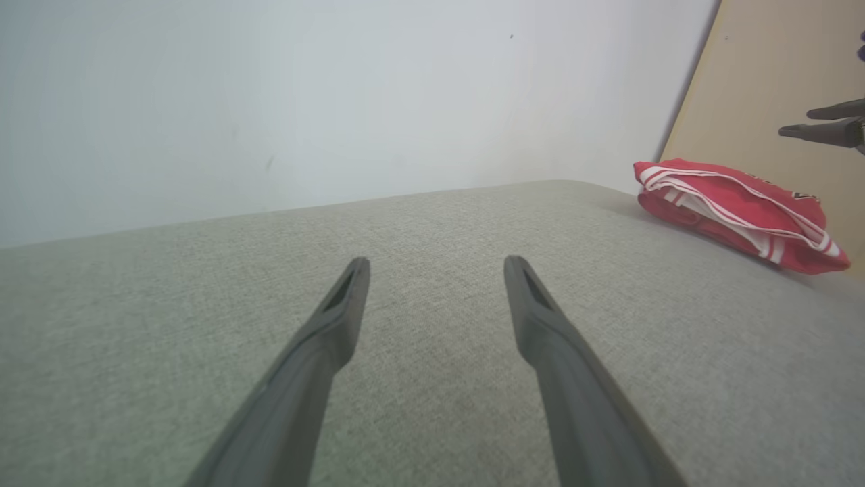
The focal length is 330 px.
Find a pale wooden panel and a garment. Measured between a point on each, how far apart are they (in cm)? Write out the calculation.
Pale wooden panel: at (763, 81), depth ≈ 74.3 cm
Garment: at (736, 207), depth ≈ 26.4 cm
Gap in the image plane ≈ 66.4 cm
Depth gap = 74.3 − 26.4 = 47.9 cm
Distance = √(gap in the image plane² + depth gap²) = √(66.4² + 47.9²) = 81.9 cm
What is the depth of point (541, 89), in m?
0.630
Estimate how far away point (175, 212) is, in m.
0.351
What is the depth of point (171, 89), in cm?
30.5
